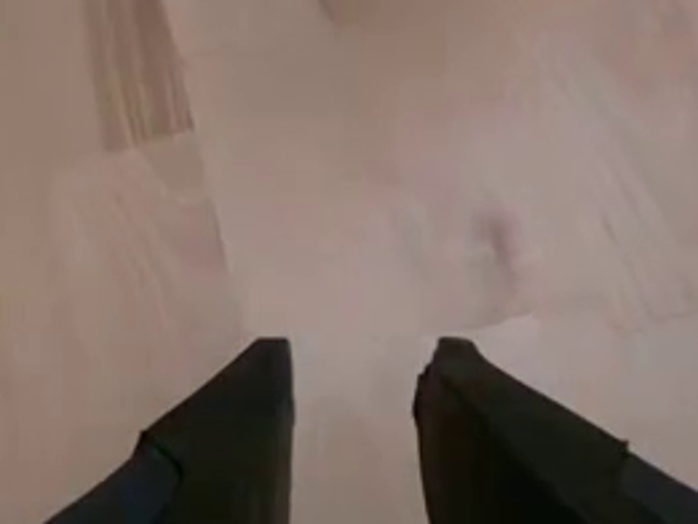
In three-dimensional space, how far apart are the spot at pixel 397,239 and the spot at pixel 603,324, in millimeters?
58 mm.
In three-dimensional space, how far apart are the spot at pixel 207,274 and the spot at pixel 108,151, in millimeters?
48 mm.
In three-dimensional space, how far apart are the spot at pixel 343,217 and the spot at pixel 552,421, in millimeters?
160 mm.
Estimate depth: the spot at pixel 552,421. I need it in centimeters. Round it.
8 cm.
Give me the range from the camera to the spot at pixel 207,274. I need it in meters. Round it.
0.24 m.
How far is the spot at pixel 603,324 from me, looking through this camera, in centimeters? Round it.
23 cm.
